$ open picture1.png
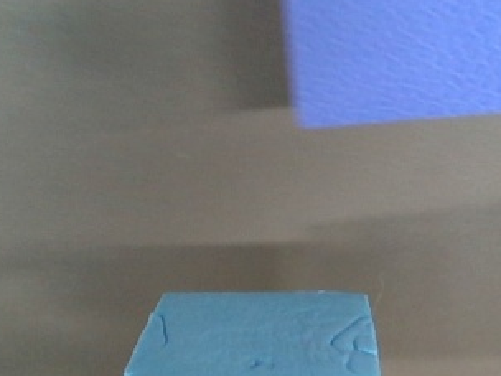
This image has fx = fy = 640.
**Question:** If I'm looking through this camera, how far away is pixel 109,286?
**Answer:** approximately 10 in

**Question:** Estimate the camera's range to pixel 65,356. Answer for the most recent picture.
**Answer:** approximately 11 in

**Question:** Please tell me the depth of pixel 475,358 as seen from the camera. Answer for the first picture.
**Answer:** approximately 10 in

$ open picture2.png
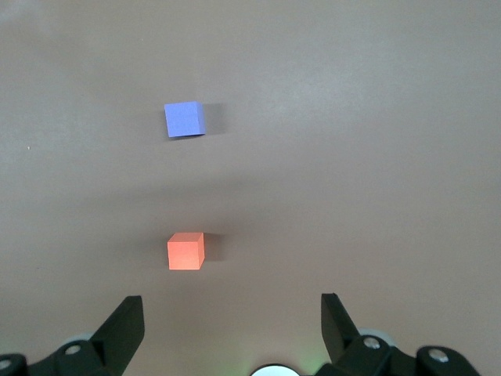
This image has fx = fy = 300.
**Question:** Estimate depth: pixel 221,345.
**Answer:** approximately 28 in

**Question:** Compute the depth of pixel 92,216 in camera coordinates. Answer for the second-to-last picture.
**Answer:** approximately 10 in

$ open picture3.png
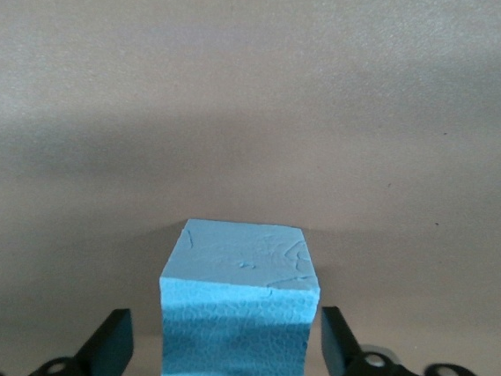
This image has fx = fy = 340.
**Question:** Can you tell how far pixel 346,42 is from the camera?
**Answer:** approximately 6 in

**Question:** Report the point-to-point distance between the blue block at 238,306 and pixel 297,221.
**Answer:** approximately 3 in

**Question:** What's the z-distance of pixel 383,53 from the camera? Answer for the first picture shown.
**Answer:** approximately 6 in

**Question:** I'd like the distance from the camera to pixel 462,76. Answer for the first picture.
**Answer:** approximately 6 in

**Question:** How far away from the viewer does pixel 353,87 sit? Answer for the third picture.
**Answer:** approximately 6 in

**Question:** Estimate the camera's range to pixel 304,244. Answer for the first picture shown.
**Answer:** approximately 10 in

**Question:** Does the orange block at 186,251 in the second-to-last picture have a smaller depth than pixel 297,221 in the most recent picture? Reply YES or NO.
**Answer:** NO

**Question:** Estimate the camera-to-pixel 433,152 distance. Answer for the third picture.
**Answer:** approximately 7 in

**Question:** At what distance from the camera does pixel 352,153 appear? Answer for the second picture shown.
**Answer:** approximately 24 in

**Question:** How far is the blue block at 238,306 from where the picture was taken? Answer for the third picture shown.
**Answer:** approximately 5 in

